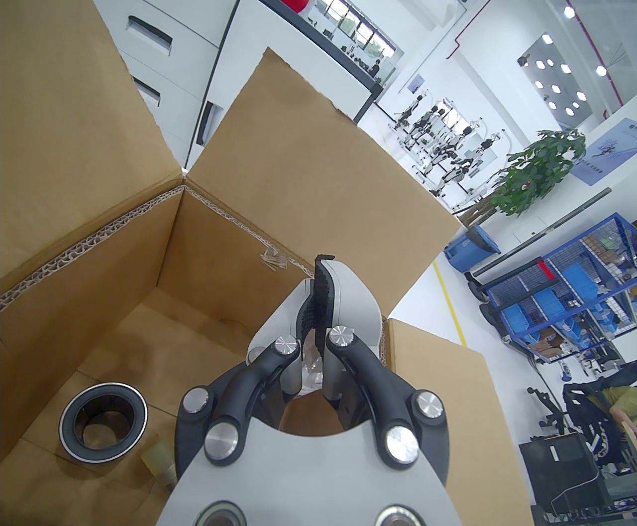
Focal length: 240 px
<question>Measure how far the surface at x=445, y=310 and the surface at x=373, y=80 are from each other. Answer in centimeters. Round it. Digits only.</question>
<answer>232</answer>
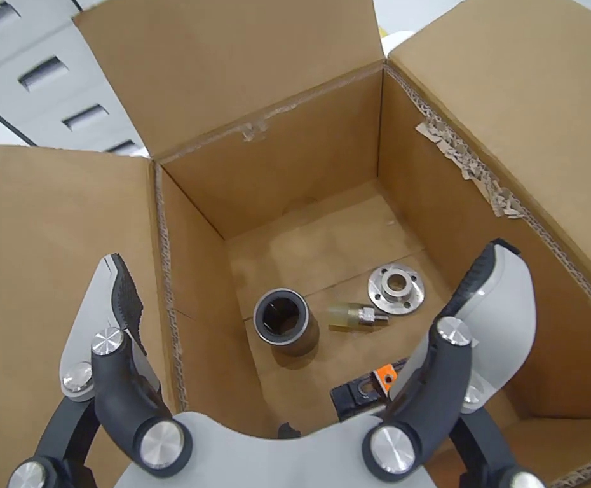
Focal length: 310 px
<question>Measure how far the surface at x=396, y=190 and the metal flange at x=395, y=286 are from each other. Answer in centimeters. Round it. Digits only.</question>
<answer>11</answer>
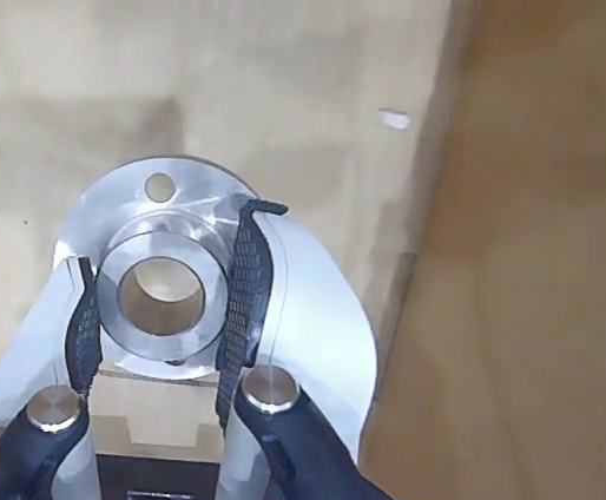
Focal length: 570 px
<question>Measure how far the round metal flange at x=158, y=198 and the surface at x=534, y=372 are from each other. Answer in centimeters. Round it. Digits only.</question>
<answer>10</answer>
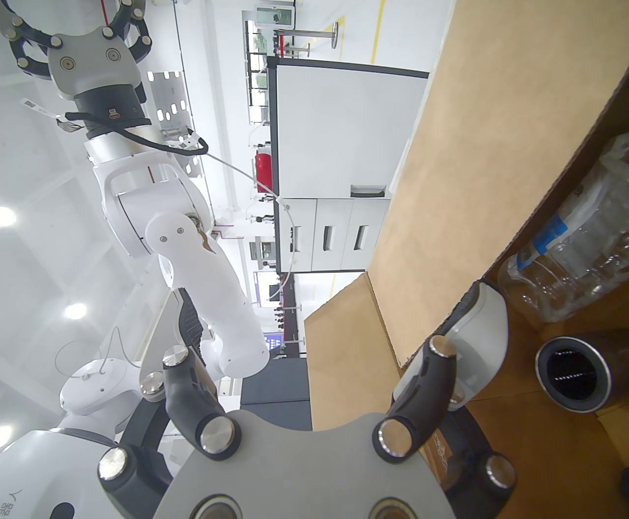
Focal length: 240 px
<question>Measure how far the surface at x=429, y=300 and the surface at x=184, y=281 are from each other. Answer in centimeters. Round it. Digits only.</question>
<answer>26</answer>
